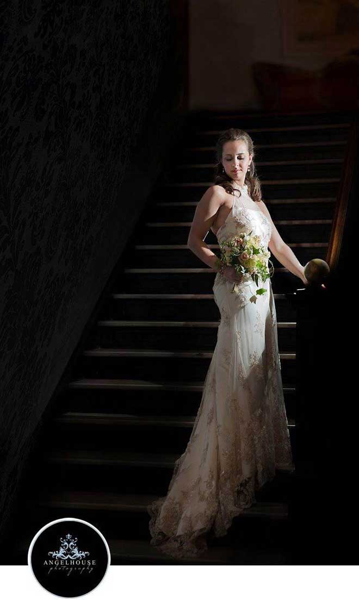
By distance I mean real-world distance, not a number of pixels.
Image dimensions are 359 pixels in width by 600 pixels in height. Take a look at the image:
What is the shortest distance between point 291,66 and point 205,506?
235 centimetres

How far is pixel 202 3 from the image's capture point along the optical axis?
3326 millimetres

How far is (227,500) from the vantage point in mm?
2727

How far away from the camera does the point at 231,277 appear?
9.23 ft

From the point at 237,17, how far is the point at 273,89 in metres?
0.44

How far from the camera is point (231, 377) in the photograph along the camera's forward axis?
283 centimetres

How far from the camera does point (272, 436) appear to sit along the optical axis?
2.85m

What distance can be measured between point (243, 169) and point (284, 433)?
1.19 m

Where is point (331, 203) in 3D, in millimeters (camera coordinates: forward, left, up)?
(3451, -803, 510)

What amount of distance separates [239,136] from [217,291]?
0.68 m

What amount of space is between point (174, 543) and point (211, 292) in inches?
47.8

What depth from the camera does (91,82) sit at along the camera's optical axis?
3412 mm

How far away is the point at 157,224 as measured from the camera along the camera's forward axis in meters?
3.67

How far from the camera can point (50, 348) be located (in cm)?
325

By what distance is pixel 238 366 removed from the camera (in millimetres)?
2828

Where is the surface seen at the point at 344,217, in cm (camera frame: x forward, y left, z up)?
(304, -77, 39)

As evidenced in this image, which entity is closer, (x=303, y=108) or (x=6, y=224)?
(x=6, y=224)

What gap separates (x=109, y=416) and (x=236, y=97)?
1.88m

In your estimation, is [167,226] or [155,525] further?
[167,226]

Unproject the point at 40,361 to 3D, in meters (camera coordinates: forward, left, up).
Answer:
(3.16, 0.67, -0.30)
